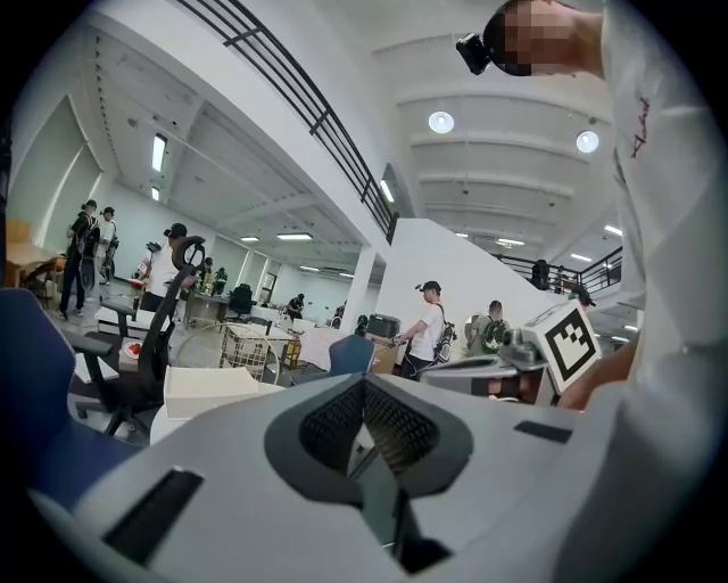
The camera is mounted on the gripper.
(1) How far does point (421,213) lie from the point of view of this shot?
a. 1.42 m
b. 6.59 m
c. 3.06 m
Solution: b
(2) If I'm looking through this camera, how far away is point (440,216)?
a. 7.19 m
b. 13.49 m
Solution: a
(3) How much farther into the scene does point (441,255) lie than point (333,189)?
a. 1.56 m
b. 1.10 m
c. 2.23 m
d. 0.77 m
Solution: a
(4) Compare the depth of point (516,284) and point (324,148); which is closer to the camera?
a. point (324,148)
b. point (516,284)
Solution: a
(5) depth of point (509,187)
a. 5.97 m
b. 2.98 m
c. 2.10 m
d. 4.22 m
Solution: d
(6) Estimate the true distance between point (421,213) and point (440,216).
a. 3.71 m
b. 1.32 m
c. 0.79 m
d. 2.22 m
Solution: b
